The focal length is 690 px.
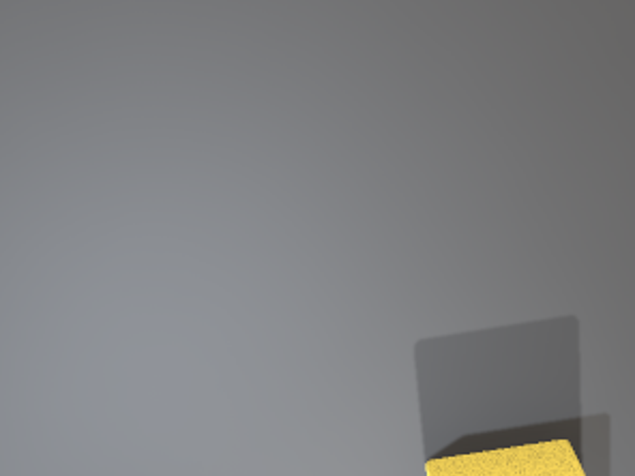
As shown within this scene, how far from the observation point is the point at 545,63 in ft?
0.877

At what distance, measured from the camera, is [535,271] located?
305 millimetres

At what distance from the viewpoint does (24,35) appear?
10.41 inches

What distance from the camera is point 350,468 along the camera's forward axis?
35.1 cm

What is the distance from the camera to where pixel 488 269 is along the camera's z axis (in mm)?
304
